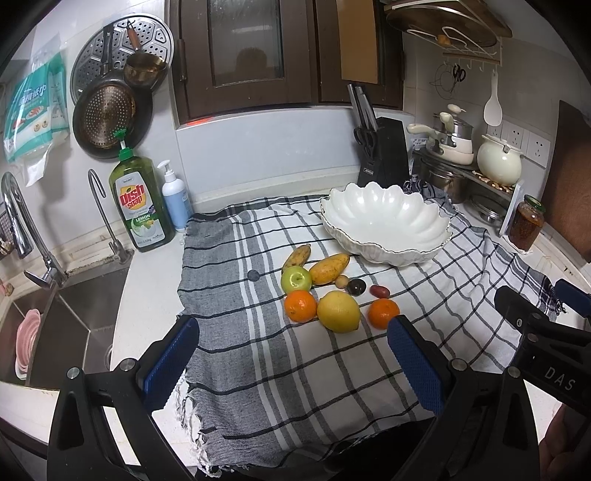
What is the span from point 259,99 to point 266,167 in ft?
0.65

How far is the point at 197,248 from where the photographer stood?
18.32 inches

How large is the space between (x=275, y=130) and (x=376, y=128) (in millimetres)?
267

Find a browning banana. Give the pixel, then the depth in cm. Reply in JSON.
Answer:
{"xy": [296, 256], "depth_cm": 40.6}

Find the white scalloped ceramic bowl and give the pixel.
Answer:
(385, 244)

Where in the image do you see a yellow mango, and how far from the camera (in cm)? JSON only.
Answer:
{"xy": [329, 267], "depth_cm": 35.8}

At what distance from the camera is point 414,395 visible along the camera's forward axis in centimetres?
21.4

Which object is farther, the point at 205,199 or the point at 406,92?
the point at 406,92

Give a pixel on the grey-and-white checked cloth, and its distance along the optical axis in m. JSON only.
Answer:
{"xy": [296, 389], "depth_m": 0.237}

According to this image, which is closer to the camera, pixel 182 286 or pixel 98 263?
pixel 182 286

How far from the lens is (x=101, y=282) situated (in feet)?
1.36

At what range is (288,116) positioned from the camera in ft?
1.80

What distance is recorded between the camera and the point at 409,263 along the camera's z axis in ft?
1.21

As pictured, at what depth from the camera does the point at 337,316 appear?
0.918 feet

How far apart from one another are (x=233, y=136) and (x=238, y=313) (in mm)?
434

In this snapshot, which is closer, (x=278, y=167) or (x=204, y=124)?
(x=204, y=124)

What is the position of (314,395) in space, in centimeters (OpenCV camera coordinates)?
(2.3, 18.6, 22.9)

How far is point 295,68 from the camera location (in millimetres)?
489

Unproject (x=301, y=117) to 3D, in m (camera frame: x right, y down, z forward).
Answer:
(0.018, -0.338, 0.561)

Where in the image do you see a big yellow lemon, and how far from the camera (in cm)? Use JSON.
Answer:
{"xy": [338, 311], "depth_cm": 28.1}

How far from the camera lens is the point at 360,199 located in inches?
21.74

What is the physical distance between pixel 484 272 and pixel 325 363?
0.38 metres

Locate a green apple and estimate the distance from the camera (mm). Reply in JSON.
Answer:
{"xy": [296, 279], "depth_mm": 341}
